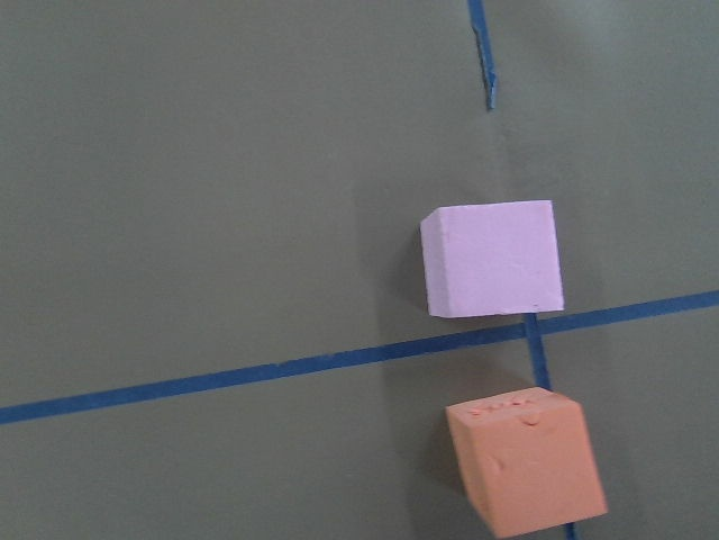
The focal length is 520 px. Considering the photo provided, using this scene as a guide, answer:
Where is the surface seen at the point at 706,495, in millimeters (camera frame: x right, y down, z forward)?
(229, 147, 344)

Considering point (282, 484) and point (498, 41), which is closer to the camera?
point (282, 484)

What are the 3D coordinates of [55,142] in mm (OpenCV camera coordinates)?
(-192, -82, 329)

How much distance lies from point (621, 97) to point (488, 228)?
0.16 meters

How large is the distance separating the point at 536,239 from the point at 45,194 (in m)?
0.30

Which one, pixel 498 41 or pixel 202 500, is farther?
pixel 498 41

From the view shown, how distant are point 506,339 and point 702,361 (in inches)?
5.33

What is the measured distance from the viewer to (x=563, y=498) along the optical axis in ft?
0.89

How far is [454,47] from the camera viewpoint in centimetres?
35.0

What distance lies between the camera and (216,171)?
335 mm

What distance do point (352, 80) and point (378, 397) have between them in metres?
0.21

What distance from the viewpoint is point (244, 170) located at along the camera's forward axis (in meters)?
0.34

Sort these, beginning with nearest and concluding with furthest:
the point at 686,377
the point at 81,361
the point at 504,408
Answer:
the point at 504,408
the point at 81,361
the point at 686,377

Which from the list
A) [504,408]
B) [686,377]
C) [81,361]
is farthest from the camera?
[686,377]

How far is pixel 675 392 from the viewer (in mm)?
347

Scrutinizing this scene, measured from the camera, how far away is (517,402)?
30.8cm

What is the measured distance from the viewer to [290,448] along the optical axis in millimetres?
329

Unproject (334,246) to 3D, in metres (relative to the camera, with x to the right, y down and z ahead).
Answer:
(-0.017, -0.017, 0.338)

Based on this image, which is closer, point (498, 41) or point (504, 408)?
point (504, 408)

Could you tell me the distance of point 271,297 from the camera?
1.094ft

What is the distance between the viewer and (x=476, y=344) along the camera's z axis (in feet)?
1.12

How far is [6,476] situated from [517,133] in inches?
15.34
